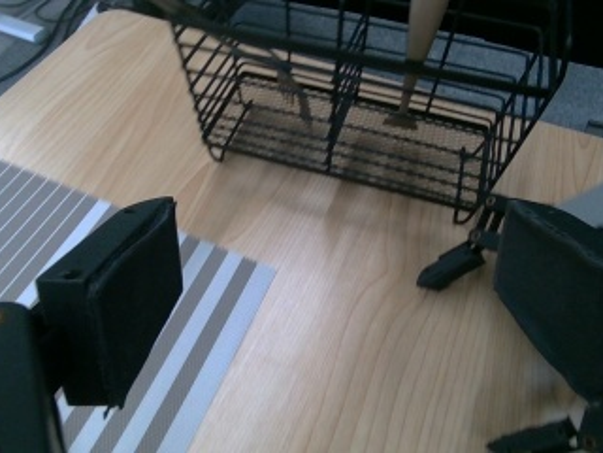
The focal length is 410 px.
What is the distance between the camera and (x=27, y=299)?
0.900ft

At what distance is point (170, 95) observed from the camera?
1.216ft

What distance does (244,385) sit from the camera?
9.55 inches

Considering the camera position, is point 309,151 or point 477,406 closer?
point 477,406

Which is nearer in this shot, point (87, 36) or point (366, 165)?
point (366, 165)

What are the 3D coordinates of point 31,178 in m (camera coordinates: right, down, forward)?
(-0.213, -0.038, 0.327)

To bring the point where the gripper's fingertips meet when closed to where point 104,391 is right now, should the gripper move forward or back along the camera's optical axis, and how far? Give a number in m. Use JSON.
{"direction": "back", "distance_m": 0.039}

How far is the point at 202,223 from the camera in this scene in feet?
0.989

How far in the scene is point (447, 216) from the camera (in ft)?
0.982

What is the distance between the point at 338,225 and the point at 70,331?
239 millimetres

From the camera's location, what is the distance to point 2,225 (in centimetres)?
30.4

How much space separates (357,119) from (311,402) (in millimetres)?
224

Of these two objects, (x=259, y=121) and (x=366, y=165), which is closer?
(x=366, y=165)

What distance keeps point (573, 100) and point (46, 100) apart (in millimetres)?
1328

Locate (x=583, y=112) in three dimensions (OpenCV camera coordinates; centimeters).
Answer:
(81.3, -32.9, 114.8)

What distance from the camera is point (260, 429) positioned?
0.757 ft

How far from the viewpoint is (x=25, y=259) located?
0.290 meters

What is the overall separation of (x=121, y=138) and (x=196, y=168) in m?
0.075

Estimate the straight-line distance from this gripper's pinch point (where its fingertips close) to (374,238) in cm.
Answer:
18.5

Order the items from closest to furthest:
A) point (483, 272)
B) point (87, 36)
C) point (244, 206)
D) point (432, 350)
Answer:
point (432, 350) < point (483, 272) < point (244, 206) < point (87, 36)

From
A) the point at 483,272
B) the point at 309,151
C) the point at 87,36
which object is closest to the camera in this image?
the point at 483,272

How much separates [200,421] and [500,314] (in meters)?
0.196

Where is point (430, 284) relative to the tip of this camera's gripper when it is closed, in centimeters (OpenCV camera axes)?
(6.8, 3.4, 14.4)

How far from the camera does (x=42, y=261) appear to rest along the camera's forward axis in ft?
0.946

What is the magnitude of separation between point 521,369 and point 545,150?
7.16 inches

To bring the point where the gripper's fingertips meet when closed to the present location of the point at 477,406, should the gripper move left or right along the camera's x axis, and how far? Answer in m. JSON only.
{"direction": "right", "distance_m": 0.090}

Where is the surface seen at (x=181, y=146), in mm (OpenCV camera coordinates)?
(-98, -66, 340)
